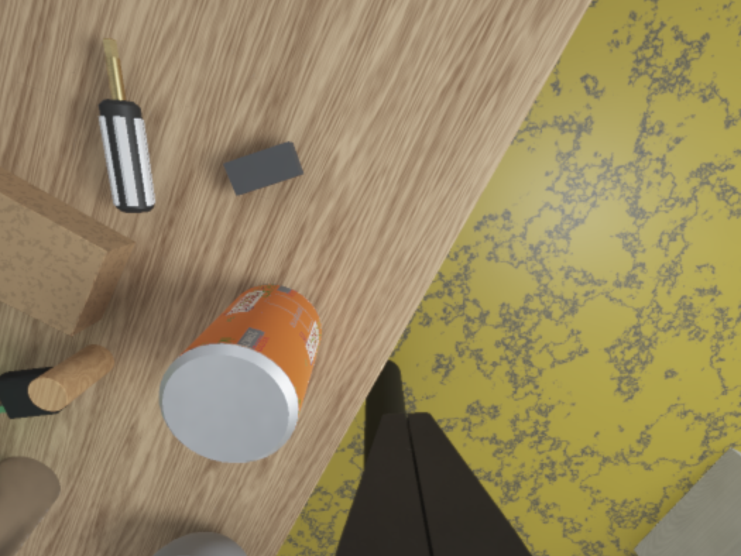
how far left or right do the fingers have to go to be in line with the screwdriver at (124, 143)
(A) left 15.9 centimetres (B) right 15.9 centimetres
A
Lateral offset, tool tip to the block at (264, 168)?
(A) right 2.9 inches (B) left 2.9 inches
B
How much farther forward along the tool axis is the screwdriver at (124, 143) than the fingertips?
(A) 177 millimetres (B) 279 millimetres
A
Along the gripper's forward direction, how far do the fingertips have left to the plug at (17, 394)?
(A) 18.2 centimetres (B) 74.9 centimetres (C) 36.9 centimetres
A
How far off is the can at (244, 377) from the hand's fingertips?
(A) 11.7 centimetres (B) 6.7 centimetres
A
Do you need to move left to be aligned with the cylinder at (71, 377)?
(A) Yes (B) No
A
